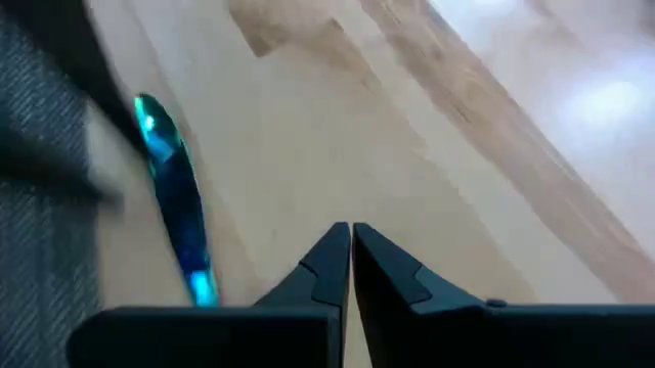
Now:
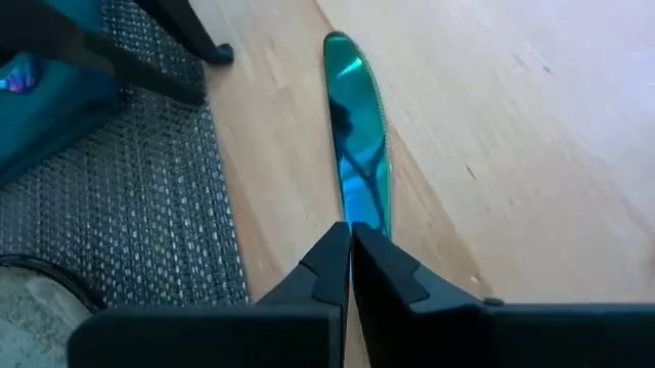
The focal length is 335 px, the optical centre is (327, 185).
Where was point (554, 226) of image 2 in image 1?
hidden
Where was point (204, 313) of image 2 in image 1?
on the gripper
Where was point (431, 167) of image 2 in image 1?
[246, 226]
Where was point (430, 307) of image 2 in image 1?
on the gripper
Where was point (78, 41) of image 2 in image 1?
moved
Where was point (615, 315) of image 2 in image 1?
on the gripper
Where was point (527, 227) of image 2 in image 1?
hidden
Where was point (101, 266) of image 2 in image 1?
out of view
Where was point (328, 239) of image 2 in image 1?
on the gripper
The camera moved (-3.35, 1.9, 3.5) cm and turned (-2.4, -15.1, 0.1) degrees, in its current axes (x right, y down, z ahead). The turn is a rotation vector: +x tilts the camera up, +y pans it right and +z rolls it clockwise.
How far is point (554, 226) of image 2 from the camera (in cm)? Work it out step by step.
Match in image 1: hidden, so can't triangulate
Depth by eye ≈ 10.4 cm
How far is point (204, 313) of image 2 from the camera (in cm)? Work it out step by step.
Match in image 1: it moves with the camera, so can't triangulate
Depth by eye ≈ 3.5 cm
